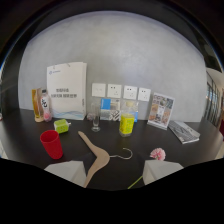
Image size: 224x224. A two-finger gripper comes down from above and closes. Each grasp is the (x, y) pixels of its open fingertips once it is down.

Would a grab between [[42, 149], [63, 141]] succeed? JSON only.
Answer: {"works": true}

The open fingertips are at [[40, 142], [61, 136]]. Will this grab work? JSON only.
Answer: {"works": true}

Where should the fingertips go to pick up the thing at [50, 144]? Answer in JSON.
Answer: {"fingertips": [[41, 146], [62, 138]]}

